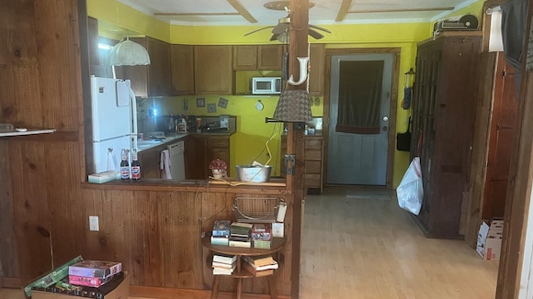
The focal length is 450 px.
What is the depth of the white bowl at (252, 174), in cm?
298.4
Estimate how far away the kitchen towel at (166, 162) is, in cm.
487.5
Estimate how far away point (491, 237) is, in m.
3.906
